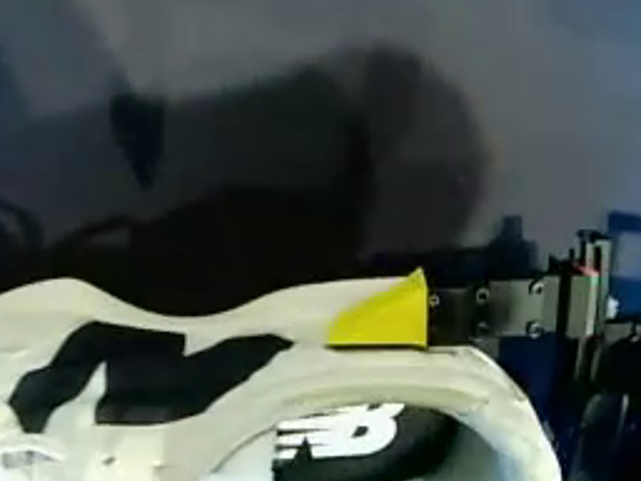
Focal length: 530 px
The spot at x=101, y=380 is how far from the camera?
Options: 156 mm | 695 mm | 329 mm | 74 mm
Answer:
156 mm
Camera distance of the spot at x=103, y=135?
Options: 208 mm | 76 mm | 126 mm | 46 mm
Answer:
208 mm
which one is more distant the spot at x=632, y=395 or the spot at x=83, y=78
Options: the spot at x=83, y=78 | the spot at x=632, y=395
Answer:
the spot at x=83, y=78
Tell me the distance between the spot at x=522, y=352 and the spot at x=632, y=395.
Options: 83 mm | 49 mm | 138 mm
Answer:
49 mm
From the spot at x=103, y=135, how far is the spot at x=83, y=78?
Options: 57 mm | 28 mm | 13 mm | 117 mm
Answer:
28 mm
